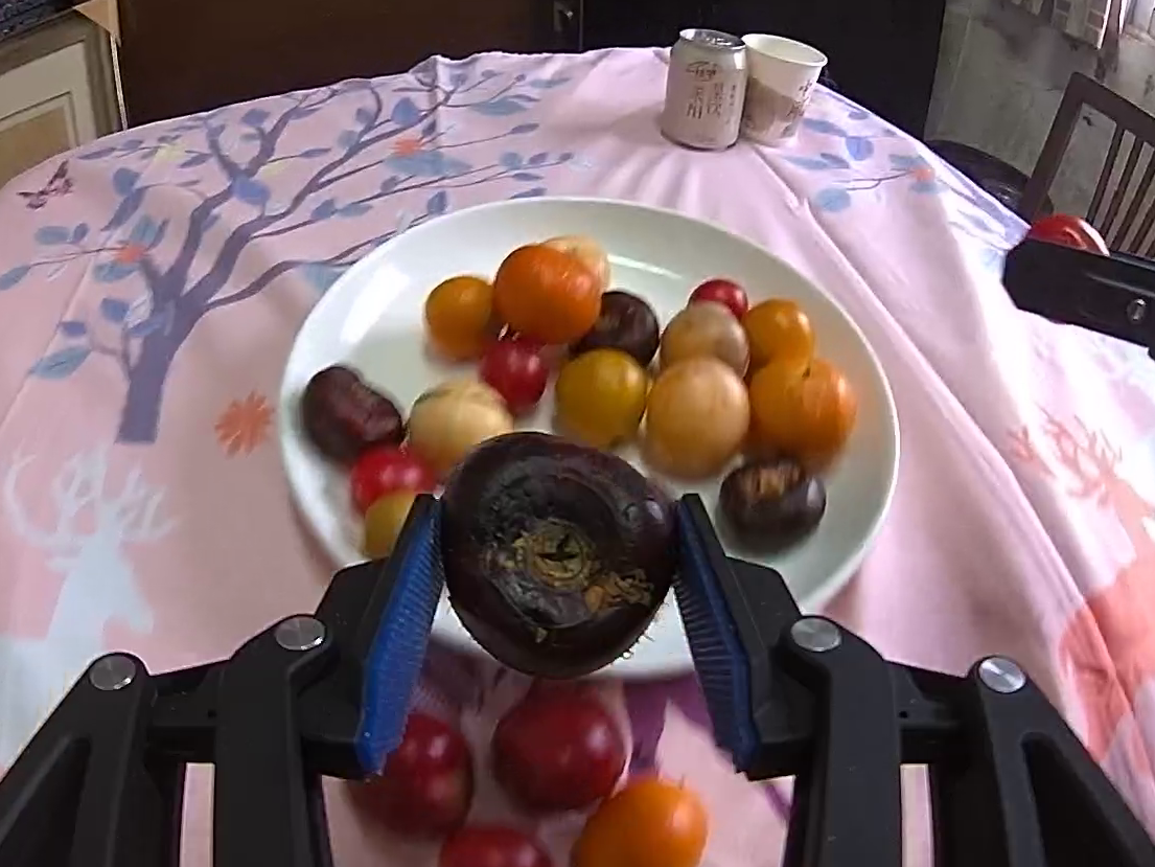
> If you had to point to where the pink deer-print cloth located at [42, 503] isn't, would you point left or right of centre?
Right
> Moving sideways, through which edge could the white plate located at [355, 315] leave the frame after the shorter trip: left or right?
Left
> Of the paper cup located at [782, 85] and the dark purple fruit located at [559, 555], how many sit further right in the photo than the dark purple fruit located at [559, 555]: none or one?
One
